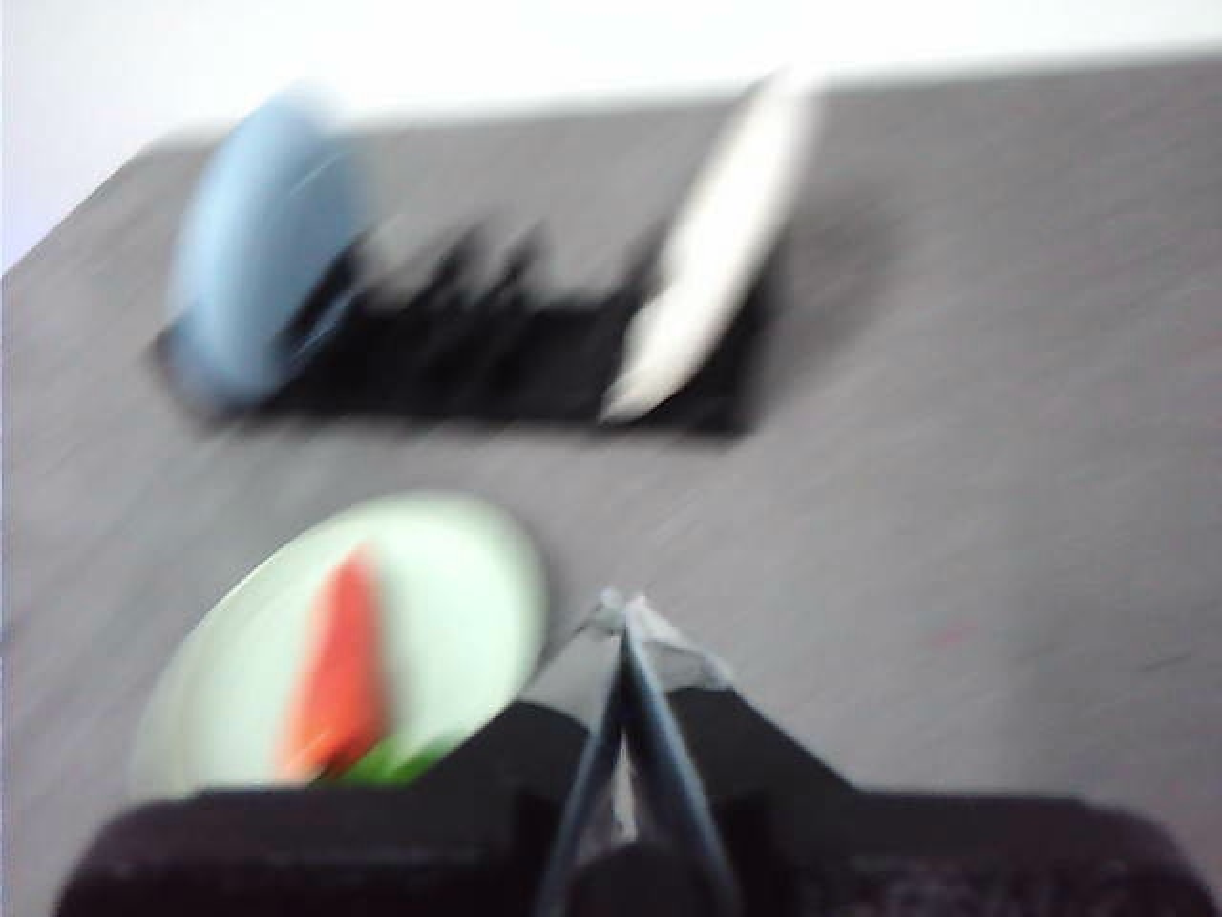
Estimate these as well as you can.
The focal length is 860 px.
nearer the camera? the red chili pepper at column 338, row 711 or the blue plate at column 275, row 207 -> the red chili pepper
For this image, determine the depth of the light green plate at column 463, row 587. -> ~48.5 centimeters
